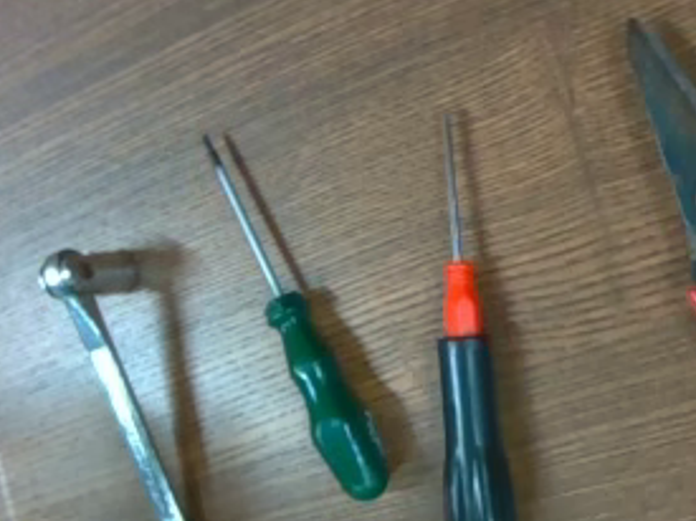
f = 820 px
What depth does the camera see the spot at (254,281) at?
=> Roughly 30.0 cm.
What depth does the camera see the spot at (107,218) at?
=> Roughly 32.6 cm.
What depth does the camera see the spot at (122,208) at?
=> Roughly 32.3 cm.
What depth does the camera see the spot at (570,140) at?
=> Roughly 25.6 cm.
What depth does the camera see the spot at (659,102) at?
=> Roughly 23.6 cm.
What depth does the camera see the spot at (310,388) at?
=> Roughly 27.1 cm.
